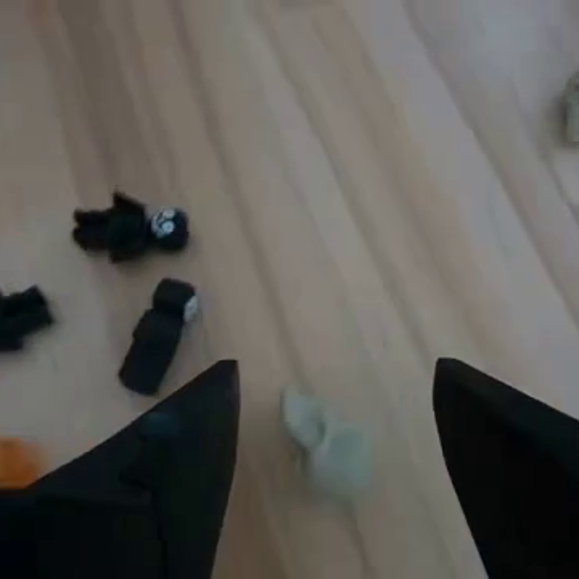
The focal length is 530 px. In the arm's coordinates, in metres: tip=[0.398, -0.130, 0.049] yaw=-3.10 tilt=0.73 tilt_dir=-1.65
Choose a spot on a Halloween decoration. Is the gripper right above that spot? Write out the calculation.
Halloween decoration: pixel (174, 299)
Spot straight below the gripper: (305, 414)
Error right in the image ≈ -0.040 m
Error up in the image ≈ 0.031 m
Image right, in the arm's axes = (cos(yaw), sin(yaw)) = (cos(-3.10), sin(-3.10)) = (-0.999, -0.042)
Image up, in the arm's axes = (-sin(yaw), cos(yaw)) = (0.042, -0.999)
Move = error right * image right + error up * image up = -0.040 * (-0.999, -0.042) + 0.031 * (0.042, -0.999) = (0.041, -0.029) m
Target = tip + move = (0.398, -0.130) + (0.041, -0.029) = (0.439, -0.159) m
Distance to move = sqrt(0.041^2 + (-0.029)^2) = 0.050 m
Lined up (within 0.02 m)? 0.050 >= 0.02, so no
